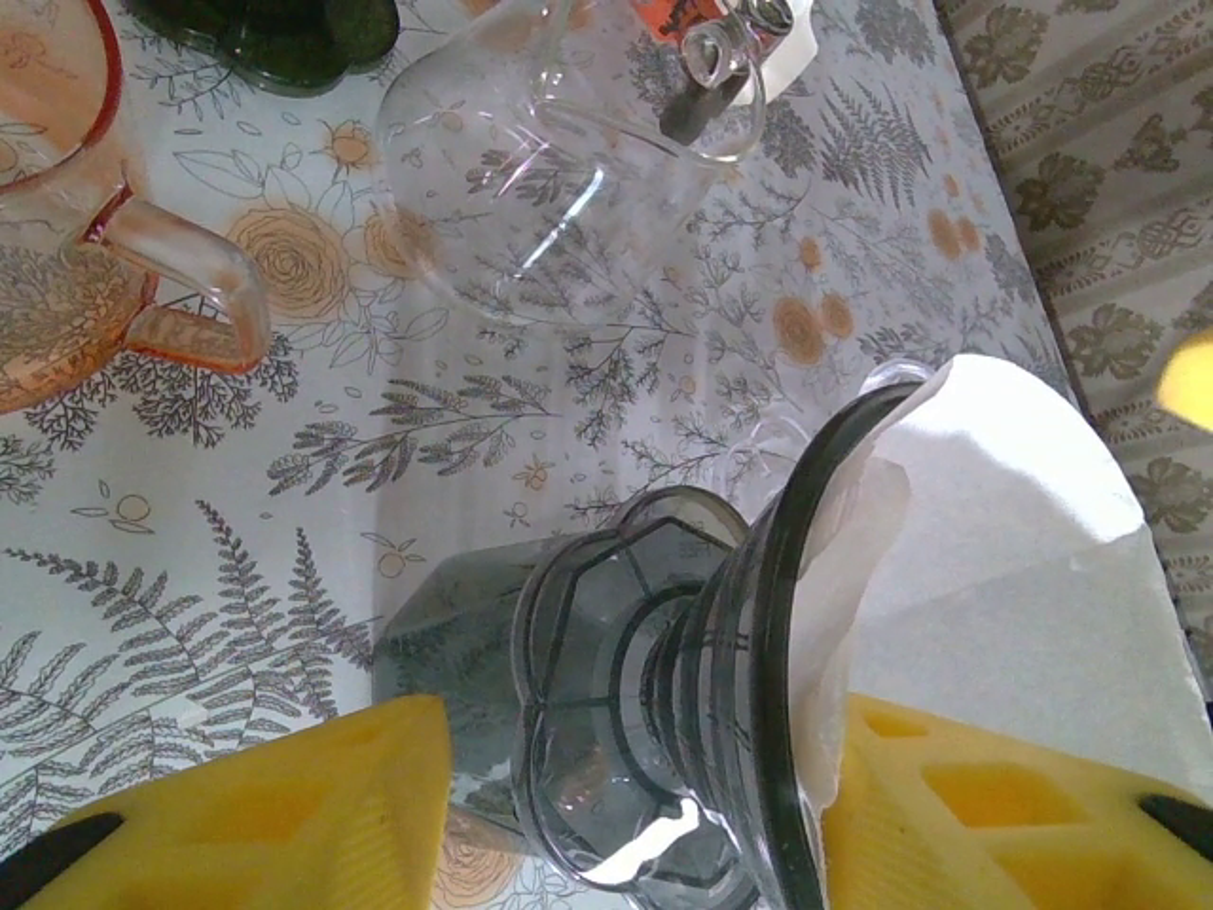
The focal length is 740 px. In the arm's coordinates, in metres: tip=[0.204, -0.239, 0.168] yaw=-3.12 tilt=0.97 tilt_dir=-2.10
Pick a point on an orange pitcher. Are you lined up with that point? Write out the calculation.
Orange pitcher: pixel (86, 247)
Spot straight below the gripper: (298, 718)
Gap right in the image ≈ -0.070 m
Gap up in the image ≈ 0.093 m
Image right, in the arm's axes = (cos(yaw), sin(yaw)) = (cos(-3.12), sin(-3.12)) = (-1.000, -0.022)
Image up, in the arm's axes = (-sin(yaw), cos(yaw)) = (0.022, -1.000)
Move = gap right · image right + gap up · image up = -0.070 · (-1.000, -0.022) + 0.093 · (0.022, -1.000) = (0.072, -0.091) m
New position = tip + move = (0.204, -0.239) + (0.072, -0.091) = (0.276, -0.330) m
Distance to move = √(0.072² + (-0.091)²) = 0.116 m
Lined up (within 0.02 m)? 0.116 ≥ 0.02, so no
